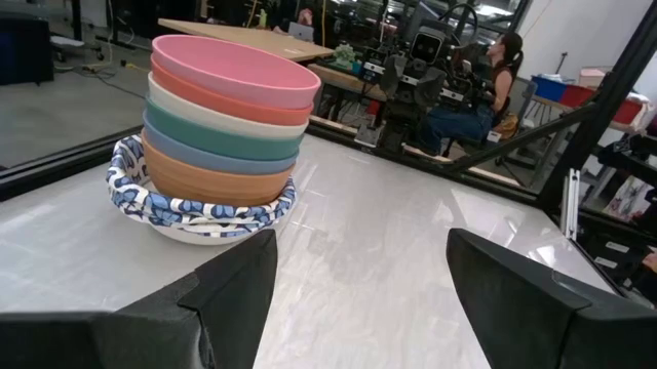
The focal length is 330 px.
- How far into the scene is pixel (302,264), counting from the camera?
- 0.359 metres
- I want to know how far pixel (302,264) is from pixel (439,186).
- 0.468 metres
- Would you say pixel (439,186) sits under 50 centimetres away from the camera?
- no
